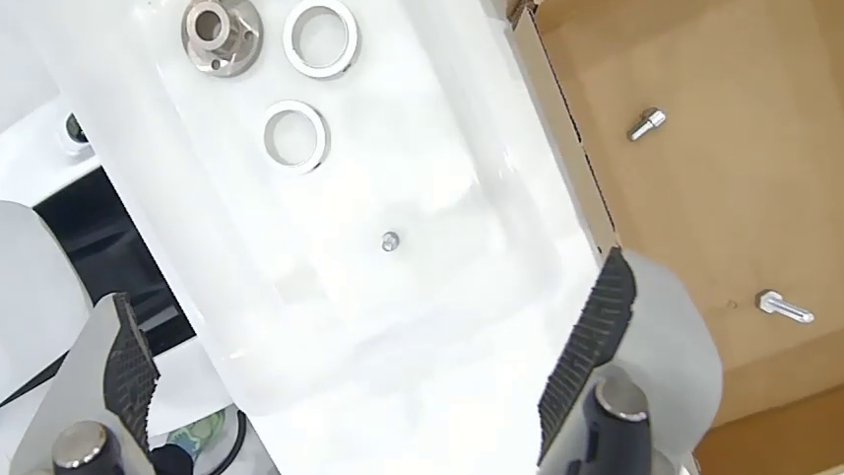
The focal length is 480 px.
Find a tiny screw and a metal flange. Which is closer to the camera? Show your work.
Tiny screw: pixel (388, 241), depth ~ 33.6 cm
Metal flange: pixel (222, 28), depth ~ 29.7 cm
Depths: 29.7 < 33.6
Closer to the camera: metal flange
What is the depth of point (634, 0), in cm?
27.6
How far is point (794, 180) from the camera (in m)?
0.284
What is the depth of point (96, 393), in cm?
9.0
